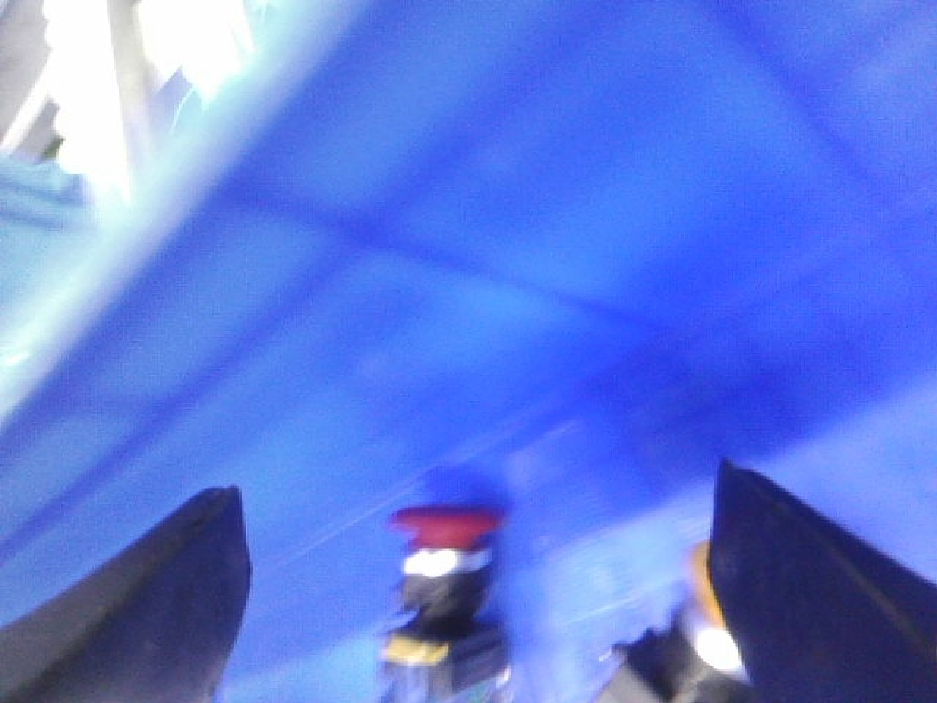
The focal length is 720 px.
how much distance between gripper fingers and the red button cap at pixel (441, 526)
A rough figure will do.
5 in in a straight line.
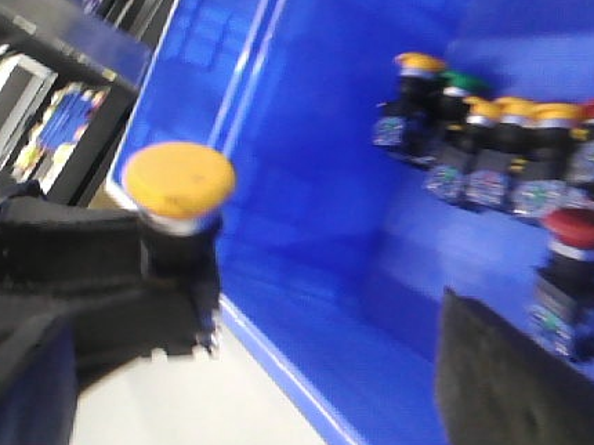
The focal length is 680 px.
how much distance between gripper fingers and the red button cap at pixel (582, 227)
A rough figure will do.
11 in in a straight line.
